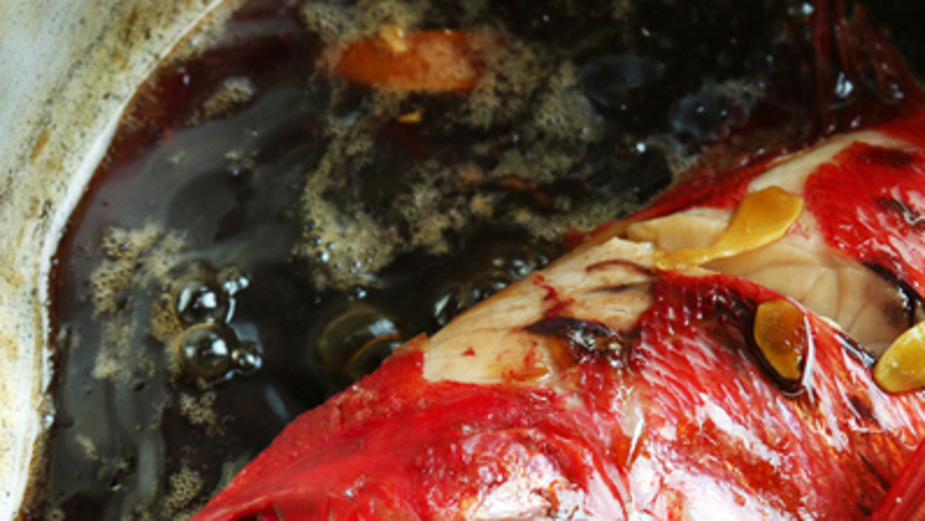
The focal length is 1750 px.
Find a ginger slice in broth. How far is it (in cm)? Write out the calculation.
Position in the image: (742, 229)
Edges: (658, 268), (800, 198)
Apparent span = sqrt((800 - 658)^2 + (268 - 198)^2) = 158 px
Actual span ≈ 2.7 cm
Distance = focal length * actual span / apparent span = 1750 * 2.7 / 158 = 29.9 cm
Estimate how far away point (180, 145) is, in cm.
35.8
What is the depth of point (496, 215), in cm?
36.5
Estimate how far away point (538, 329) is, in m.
0.278
